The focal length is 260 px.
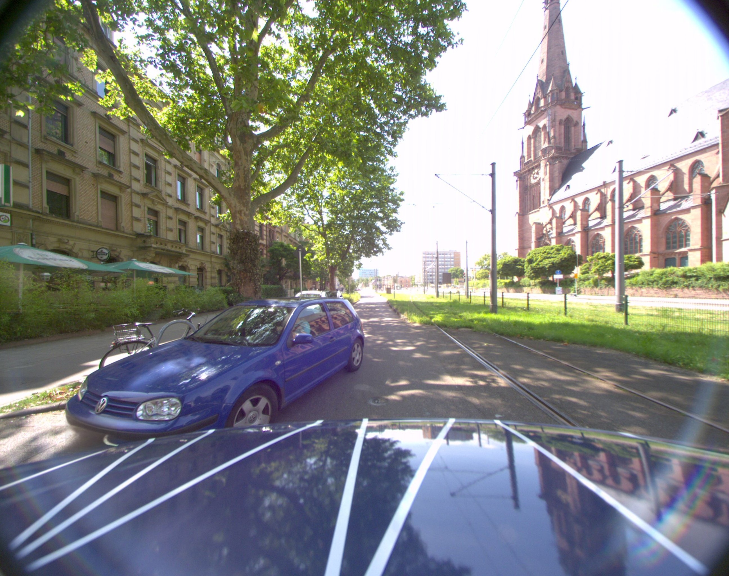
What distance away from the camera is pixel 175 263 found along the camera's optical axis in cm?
1969

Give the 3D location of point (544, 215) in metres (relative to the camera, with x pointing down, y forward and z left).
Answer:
(-18.03, 61.65, -42.90)

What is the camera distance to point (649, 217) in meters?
38.4

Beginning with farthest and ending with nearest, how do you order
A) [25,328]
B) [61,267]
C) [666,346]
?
[61,267]
[25,328]
[666,346]

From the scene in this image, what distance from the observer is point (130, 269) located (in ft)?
39.7

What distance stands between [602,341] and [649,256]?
159ft

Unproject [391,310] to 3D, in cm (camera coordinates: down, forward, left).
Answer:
(143, 1847, -184)

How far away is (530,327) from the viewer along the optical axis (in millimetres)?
8959

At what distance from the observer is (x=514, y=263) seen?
51.6 m

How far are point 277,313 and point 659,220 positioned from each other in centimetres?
5767

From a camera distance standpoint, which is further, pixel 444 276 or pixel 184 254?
pixel 444 276

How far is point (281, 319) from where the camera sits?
11.3ft

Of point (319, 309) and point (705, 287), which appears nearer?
point (319, 309)

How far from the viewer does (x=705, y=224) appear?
33.6 m

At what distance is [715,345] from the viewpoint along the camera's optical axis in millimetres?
5963

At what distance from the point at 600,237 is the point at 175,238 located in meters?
63.4

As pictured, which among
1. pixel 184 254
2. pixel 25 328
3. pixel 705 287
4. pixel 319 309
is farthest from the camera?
pixel 705 287

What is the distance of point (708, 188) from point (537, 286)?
22821 mm

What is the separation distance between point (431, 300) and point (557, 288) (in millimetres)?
20978

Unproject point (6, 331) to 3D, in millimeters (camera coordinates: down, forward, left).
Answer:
(1065, 6764, 9497)

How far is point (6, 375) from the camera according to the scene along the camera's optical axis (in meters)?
5.05

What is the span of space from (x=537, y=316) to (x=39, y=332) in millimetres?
18411

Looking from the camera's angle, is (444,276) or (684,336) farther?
(444,276)
